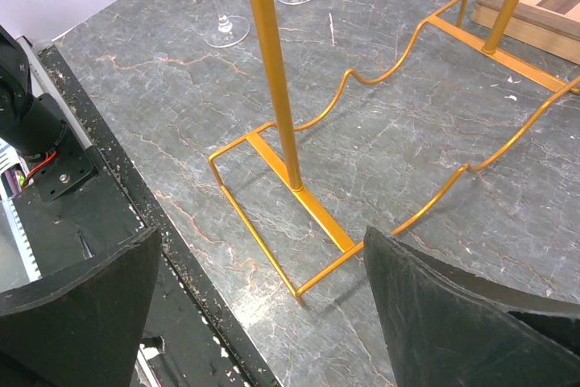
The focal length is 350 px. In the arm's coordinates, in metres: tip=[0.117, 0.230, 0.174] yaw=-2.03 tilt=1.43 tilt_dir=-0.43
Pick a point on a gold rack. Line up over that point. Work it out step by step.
Gold rack: pixel (544, 80)
Going straight down, the gripper lands at: (305, 316)
Offset right in the picture ≈ 0.224 m
Offset up in the picture ≈ 0.178 m
Picture right, in the arm's axes = (cos(yaw), sin(yaw)) = (cos(-2.03), sin(-2.03)) = (-0.443, -0.896)
Picture up, in the arm's axes = (-sin(yaw), cos(yaw)) = (0.896, -0.443)
Move = offset right * picture right + offset up * picture up = 0.224 * (-0.443, -0.896) + 0.178 * (0.896, -0.443) = (0.060, -0.280) m
Target = tip + move = (0.117, 0.230) + (0.060, -0.280) = (0.177, -0.050) m
Length of the move = sqrt(0.060^2 + (-0.280)^2) = 0.286 m
Lined up to begin with (within 0.02 m)? 0.286 >= 0.02, so no
